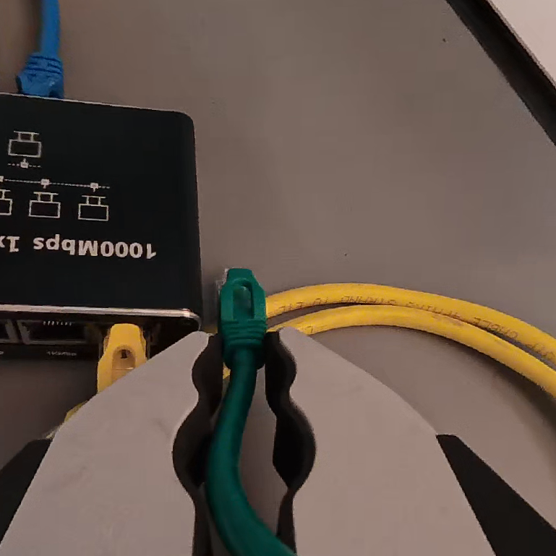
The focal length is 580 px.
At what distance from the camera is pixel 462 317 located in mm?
173

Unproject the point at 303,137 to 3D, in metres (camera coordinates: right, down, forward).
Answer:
(0.008, -0.044, 0.203)

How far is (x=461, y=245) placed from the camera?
0.630 feet

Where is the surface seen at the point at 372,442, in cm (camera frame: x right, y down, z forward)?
(1.6, 2.7, 9.3)

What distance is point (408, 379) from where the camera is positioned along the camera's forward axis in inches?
6.64

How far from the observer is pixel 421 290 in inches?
7.19

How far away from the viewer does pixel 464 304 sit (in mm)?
172

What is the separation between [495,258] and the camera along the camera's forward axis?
0.191m

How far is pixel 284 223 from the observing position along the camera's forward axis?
7.36 inches

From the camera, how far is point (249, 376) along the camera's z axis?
12.6cm

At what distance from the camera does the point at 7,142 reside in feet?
0.496
